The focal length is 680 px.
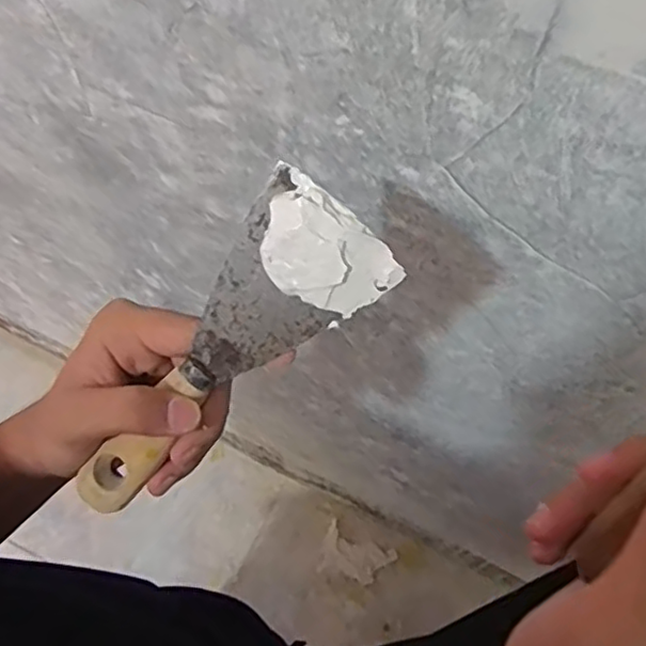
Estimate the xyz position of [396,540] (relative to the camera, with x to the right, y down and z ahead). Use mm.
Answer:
(120, 356, 1126)

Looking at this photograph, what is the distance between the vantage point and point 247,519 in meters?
1.121

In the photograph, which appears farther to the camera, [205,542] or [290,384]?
[205,542]

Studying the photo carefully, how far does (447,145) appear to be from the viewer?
32.4 cm

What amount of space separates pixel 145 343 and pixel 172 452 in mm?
53

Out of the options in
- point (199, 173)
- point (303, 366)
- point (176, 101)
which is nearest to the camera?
point (176, 101)

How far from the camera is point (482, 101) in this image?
29.2 centimetres

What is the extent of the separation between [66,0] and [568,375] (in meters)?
0.376

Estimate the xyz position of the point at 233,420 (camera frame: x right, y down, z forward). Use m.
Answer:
(-0.127, 0.137, 0.961)

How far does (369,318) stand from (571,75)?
27.9 centimetres

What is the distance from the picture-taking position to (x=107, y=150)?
0.472 m

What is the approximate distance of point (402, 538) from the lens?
112.9 cm

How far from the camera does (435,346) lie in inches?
19.83

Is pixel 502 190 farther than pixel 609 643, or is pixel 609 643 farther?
pixel 502 190

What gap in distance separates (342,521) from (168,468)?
33.23 inches

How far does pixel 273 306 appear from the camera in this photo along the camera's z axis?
30.0 centimetres

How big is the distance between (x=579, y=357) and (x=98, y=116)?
0.347m

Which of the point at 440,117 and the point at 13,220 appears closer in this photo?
the point at 440,117

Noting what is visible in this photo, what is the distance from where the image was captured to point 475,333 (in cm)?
46.7

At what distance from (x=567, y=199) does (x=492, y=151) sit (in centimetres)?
4.2

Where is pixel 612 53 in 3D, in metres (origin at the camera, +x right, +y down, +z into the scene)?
(0.104, -0.097, 0.248)

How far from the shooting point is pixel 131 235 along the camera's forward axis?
0.584m

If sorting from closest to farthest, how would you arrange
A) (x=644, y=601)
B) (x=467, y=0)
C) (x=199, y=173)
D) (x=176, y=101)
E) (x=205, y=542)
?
(x=644, y=601)
(x=467, y=0)
(x=176, y=101)
(x=199, y=173)
(x=205, y=542)
